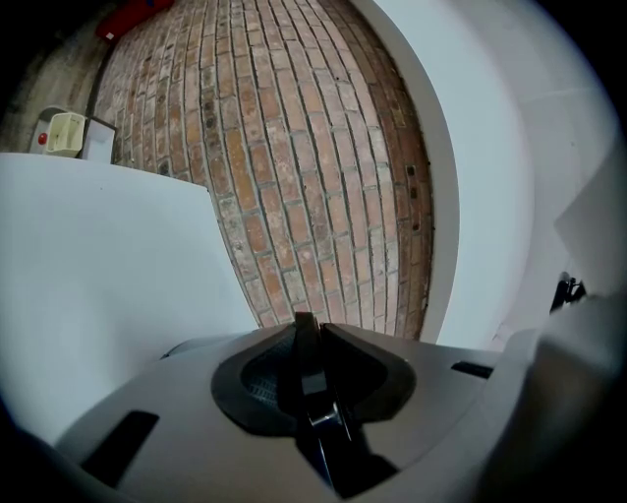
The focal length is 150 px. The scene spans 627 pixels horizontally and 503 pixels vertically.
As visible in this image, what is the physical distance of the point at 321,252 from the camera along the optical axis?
1.403 ft

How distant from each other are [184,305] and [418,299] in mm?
772

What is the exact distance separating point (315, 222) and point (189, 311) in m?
0.35

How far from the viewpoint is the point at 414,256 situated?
1.623 feet

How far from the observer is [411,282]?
526 mm

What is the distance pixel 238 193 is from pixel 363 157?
1.187ft

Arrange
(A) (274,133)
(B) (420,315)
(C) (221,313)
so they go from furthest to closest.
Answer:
(B) (420,315) > (A) (274,133) > (C) (221,313)

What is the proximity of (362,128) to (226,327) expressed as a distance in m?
0.64

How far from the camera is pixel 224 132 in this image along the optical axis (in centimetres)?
29.8

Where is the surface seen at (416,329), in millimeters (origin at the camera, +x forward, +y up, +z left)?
(617, -392, -519)

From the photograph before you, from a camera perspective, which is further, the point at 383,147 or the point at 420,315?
the point at 420,315

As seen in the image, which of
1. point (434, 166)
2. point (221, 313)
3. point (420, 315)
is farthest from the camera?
point (420, 315)

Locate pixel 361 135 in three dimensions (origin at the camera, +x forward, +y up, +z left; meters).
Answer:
(0.361, 0.341, -0.141)

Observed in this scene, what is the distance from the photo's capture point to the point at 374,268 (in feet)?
1.56

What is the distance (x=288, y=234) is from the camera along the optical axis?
0.40m

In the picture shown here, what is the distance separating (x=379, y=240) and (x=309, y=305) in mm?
309

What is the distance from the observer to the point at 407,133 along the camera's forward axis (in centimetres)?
37.6

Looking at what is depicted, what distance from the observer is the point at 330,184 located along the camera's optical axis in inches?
15.12

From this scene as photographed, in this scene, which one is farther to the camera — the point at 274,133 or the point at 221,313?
the point at 274,133

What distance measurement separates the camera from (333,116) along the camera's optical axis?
1.102 feet

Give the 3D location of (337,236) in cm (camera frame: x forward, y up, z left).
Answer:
(42.4, 4.3, -6.9)

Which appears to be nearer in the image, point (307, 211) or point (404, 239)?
point (307, 211)

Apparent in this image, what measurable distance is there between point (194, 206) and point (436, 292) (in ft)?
2.66
